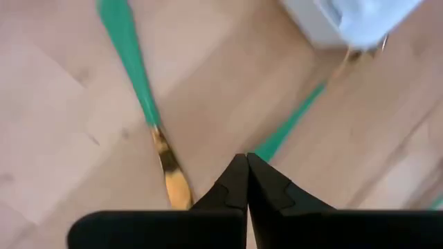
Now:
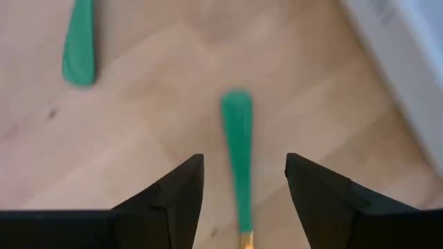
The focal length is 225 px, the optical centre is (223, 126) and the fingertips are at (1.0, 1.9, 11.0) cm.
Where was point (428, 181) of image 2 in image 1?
[310, 58]
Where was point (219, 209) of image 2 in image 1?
[124, 109]
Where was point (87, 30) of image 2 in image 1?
out of view
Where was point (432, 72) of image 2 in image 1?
out of view
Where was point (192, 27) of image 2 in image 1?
out of view
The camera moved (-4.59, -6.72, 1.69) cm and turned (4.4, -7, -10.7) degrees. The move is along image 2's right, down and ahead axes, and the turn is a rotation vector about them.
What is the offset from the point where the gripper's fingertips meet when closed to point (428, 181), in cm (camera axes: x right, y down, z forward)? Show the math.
Same point in image 1: (310, 58)
Lens distortion: small
With the camera's turn undone = (310, 58) rotated by (-4.4, 7, 10.7) degrees = (352, 93)
Shift in y = 93 − 181 = -88 px
Pixels from centre = 93 − 126 = -33 px
Depth = (focal length × move down − pixels from centre × move ahead) / shift = (225 × (-6.72) − (-33) × 1.69) / (-88) = (-1512 − (-55.77)) / (-88) = -1456.23 / (-88) = 16.5 cm
Right of the camera ≈ 15.3 cm
Down from the camera ≈ 4.1 cm
Offset = (right, down, depth) − fingertips = (15.3, 4.1, 16.5) − (1.0, 1.9, 11.0) = (14.3, 2.2, 5.5) cm
Between the fingers? no
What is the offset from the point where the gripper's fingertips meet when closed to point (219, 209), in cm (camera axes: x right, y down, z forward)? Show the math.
Same point in image 1: (124, 109)
Lens distortion: small
With the camera's turn undone = (124, 109) rotated by (-4.4, 7, 10.7) degrees = (159, 112)
Shift in y = 112 − 209 = -97 px
Pixels from centre = 112 − 126 = -14 px
Depth = (focal length × move down − pixels from centre × move ahead) / shift = (225 × (-6.72) − (-14) × 1.69) / (-97) = (-1512 − (-23.66)) / (-97) = -1488.34 / (-97) = 15.3 cm
Right of the camera = (x − centre x) × depth / focal length = (219 − 223) × 15.3 / 225 = -0.3 cm
Down from the camera = (y − centre y) × depth / focal length = (209 − 126) × 15.3 / 225 = 5.6 cm
Offset = (right, down, depth) − fingertips = (-0.3, 5.6, 15.3) − (1.0, 1.9, 11.0) = (-1.3, 3.7, 4.3) cm
Between the fingers? no
